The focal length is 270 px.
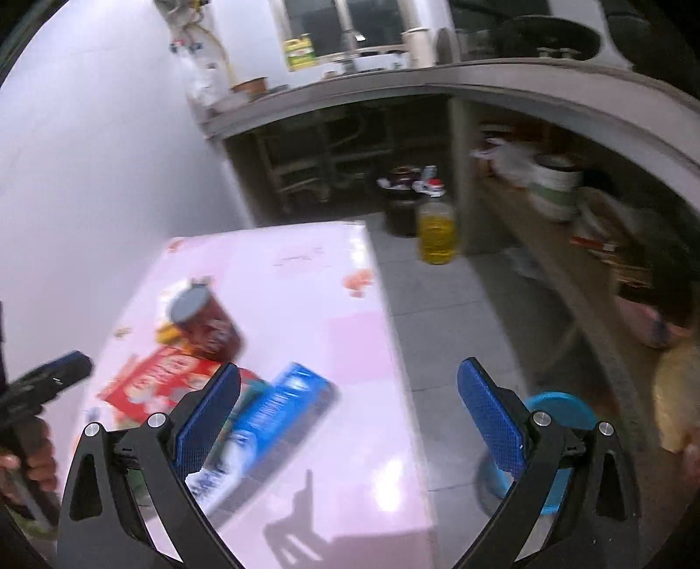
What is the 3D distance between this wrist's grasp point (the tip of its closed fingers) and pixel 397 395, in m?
0.143

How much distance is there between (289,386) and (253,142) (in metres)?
1.495

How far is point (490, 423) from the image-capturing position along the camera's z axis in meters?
0.076

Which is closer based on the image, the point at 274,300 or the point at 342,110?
the point at 274,300

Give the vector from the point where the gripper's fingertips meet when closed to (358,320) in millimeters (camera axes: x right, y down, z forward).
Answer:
(13, 1, 198)

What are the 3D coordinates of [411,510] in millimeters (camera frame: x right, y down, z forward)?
(53, 182, 160)

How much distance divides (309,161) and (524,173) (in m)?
1.202

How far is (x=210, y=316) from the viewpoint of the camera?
0.276 meters

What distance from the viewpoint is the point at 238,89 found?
1021mm

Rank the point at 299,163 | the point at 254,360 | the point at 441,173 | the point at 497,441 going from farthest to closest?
1. the point at 299,163
2. the point at 441,173
3. the point at 254,360
4. the point at 497,441

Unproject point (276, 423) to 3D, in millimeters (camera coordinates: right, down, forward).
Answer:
(-63, 118, 212)

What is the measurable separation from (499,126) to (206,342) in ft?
3.335

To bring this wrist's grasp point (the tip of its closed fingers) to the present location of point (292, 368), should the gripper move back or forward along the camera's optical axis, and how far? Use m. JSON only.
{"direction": "forward", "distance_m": 0.124}

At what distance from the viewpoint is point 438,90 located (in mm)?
793

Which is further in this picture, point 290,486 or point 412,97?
point 412,97

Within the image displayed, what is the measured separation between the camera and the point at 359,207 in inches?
62.47

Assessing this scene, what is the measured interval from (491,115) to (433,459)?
1065 millimetres

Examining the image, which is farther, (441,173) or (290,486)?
(441,173)

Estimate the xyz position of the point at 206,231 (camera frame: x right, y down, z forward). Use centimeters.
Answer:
(-55.5, -22.5, 93.7)

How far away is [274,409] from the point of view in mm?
223

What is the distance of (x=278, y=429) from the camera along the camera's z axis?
20.6 cm

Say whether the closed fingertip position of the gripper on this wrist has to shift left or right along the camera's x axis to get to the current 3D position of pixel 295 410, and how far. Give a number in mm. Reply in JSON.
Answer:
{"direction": "left", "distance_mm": 47}

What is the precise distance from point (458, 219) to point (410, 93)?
1.842 ft

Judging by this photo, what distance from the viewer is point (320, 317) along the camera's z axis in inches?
13.57

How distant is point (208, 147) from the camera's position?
0.940m

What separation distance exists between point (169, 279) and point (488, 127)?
104.7 cm

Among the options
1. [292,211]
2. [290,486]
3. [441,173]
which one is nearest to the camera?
[290,486]
